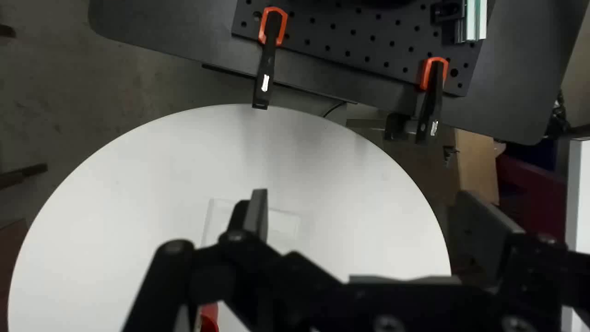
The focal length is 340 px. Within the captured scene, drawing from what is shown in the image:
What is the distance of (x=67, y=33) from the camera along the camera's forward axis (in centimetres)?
148.2

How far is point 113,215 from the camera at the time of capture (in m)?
0.628

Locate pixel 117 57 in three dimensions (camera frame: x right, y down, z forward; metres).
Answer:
(-0.800, -0.489, 1.511)

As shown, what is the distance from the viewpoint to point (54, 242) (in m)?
0.623

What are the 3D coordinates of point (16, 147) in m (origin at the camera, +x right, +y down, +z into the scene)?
(-1.256, -0.090, 1.521)

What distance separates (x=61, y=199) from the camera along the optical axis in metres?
0.612

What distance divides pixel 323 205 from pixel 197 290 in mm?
570

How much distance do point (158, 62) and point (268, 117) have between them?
44.48 inches

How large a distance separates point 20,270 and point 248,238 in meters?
0.728

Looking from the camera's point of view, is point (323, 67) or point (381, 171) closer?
point (323, 67)

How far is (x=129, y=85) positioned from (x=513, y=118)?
4.915 feet

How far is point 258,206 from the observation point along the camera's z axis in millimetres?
139

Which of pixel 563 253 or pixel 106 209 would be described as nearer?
pixel 563 253

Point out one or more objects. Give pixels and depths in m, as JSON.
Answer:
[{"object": "red cup", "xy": [209, 316], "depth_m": 0.614}, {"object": "table", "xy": [368, 216], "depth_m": 0.682}]

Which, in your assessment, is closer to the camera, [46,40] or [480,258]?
[480,258]

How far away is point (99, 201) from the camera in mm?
621

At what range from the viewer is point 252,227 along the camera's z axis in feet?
0.409

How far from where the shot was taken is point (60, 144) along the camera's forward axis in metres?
1.539
